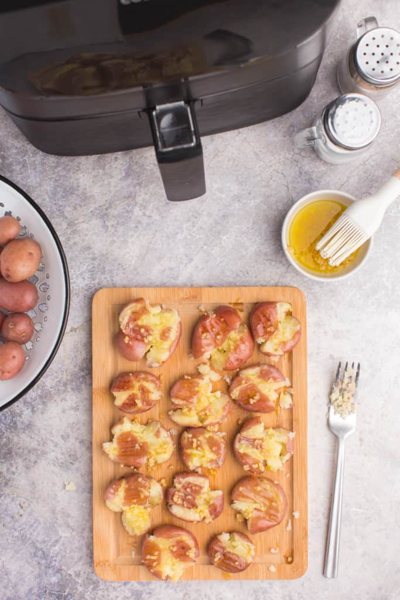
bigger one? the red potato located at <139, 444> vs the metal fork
metal fork
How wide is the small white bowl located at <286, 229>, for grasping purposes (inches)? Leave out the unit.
3.1
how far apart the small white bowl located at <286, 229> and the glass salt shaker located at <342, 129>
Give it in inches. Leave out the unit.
3.9
